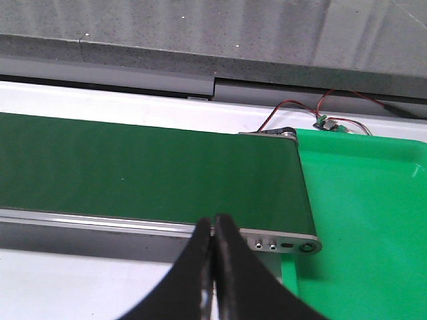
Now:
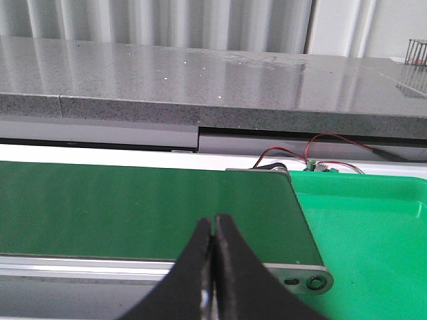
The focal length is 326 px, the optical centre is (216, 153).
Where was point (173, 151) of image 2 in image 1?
[189, 98]
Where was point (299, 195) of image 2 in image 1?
[305, 152]
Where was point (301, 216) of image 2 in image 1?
[302, 185]
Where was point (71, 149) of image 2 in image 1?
[93, 92]
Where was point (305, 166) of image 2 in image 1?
[315, 120]
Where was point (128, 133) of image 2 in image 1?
[146, 78]
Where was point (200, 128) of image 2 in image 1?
[216, 78]
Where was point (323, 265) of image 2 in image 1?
[315, 232]
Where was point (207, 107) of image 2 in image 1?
[224, 59]
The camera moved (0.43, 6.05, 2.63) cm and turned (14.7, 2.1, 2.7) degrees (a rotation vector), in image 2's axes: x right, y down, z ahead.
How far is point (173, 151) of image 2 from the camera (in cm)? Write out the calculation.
Match in image 1: (189, 98)
Lens distortion: small
Without the rotation = (189, 98) rotated by (-14.7, -2.1, -2.7) degrees = (177, 184)
Parallax in y = 184 - 151 = 33 px
Pixels from centre = 184 - 153 = 31 px
Depth = (focal length * move down - pixels from centre * move ahead) / parallax = (326 * 6.05 - 31 * 2.63) / 33 = (1972.3 - 81.53) / 33 = 1890.77 / 33 = 57.3 cm
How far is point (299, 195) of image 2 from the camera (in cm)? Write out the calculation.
Match in image 1: (305, 152)
Lens distortion: small
Without the rotation = (305, 152) rotated by (-14.7, -2.1, -2.7) degrees = (297, 233)
Parallax in y = 233 - 195 = 38 px
Pixels from centre = 233 - 153 = 80 px
Depth = (focal length * move down - pixels from centre * move ahead) / parallax = (326 * 6.05 - 80 * 2.63) / 38 = (1972.3 - 210.4) / 38 = 1761.9 / 38 = 46.4 cm
